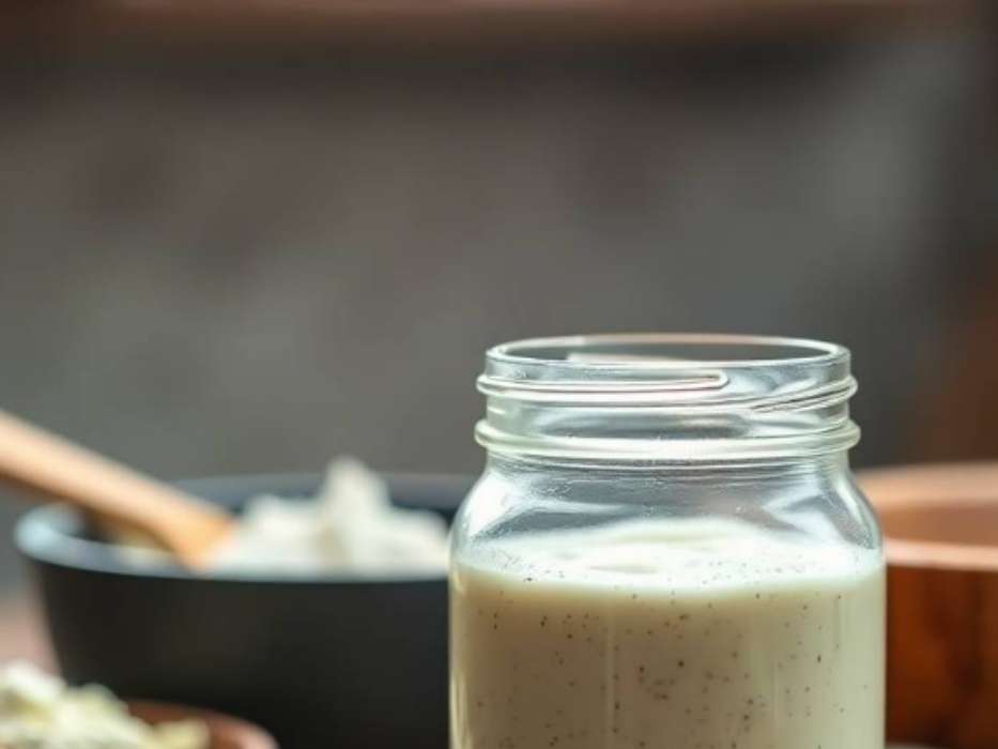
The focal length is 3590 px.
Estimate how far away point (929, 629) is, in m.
0.798
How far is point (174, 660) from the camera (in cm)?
86.9
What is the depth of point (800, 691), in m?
0.668
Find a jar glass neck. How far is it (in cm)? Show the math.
Pixel: (668, 400)
Endpoints: (488, 400), (849, 396)
Size in the image = √((849 − 488)² + (400 − 396)²) = 361 px
Real size ≈ 6.8 cm
Depth = focal length × real size / size in the image = 3590 × 6.8 / 361 = 67.6 cm
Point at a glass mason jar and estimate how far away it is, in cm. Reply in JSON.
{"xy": [666, 719], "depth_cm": 65.9}
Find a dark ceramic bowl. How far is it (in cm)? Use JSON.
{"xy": [278, 669], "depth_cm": 86.1}
